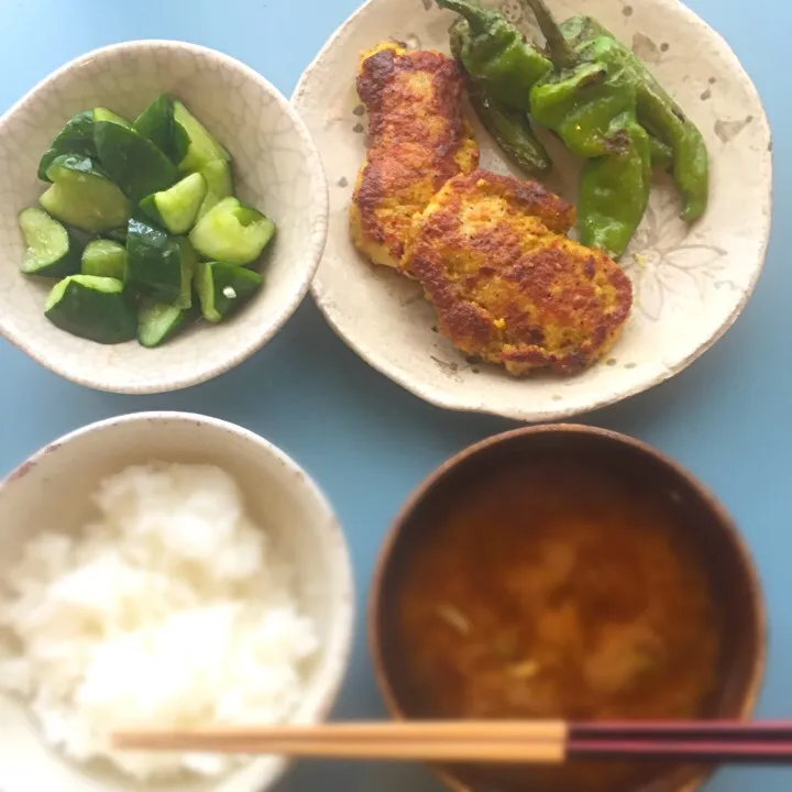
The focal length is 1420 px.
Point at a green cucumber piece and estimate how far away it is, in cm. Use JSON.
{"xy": [92, 309], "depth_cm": 48.3}
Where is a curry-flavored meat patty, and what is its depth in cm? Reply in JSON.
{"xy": [407, 143], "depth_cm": 51.0}
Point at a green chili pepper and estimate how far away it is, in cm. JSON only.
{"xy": [657, 118], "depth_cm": 51.9}
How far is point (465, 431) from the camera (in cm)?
51.1
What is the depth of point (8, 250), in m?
0.495
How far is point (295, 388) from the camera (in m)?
0.515
